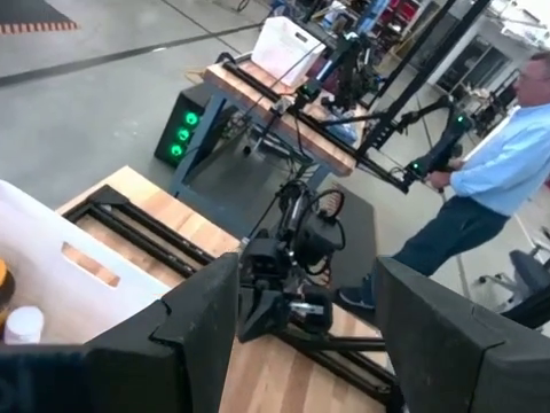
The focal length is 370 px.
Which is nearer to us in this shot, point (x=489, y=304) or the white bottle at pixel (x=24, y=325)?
The white bottle at pixel (x=24, y=325)
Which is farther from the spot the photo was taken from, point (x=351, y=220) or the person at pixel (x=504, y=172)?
Point (x=351, y=220)
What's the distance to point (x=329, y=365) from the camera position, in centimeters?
75.1 centimeters
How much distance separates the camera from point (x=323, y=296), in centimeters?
49.4 centimeters
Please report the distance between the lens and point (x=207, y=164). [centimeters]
230.3 centimeters
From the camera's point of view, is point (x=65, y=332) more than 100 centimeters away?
Nope
